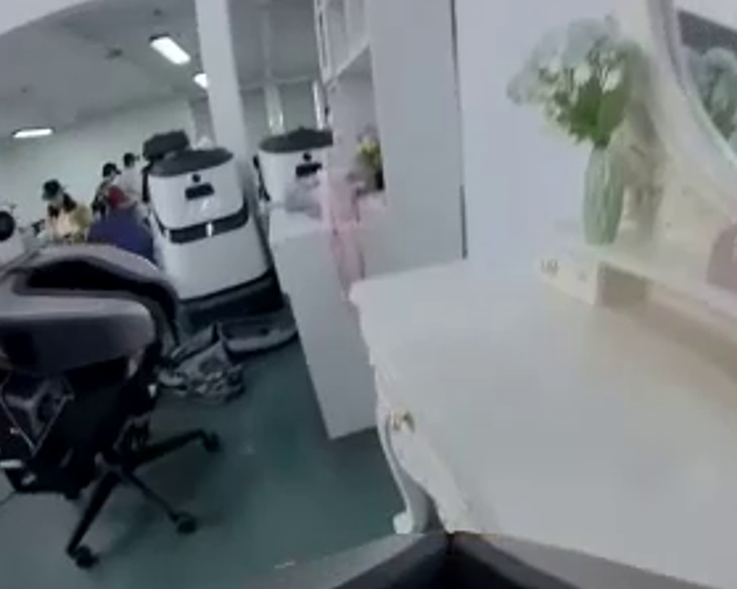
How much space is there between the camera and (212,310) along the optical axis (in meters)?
2.451

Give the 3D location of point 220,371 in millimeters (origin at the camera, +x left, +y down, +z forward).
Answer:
(730, 362, 1930)

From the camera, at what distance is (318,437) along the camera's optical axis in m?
1.492

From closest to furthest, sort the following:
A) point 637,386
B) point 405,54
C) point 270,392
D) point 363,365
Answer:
point 637,386
point 405,54
point 363,365
point 270,392

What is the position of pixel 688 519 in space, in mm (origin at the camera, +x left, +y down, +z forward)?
(-228, 164, 204)

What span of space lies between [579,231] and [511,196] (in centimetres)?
45.5

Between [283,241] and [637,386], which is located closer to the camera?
[637,386]

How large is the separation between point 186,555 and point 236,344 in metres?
1.164

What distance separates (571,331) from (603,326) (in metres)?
0.047

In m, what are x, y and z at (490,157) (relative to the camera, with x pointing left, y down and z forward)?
(-0.318, -0.379, 1.025)

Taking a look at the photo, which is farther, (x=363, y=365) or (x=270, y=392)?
(x=270, y=392)

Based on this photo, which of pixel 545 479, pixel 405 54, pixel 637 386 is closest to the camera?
pixel 545 479

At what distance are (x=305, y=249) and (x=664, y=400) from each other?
1.061m

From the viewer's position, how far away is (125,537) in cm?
117.8

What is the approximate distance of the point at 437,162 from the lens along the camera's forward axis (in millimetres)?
1198

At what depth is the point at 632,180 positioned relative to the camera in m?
0.497

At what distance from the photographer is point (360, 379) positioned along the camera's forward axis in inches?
56.03

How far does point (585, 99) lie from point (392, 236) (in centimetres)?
86.1

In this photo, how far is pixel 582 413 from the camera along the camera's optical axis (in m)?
0.333

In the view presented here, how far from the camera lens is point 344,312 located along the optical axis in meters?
1.325

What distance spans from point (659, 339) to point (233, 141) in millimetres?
3082

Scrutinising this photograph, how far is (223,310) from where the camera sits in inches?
97.30

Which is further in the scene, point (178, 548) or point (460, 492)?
point (178, 548)
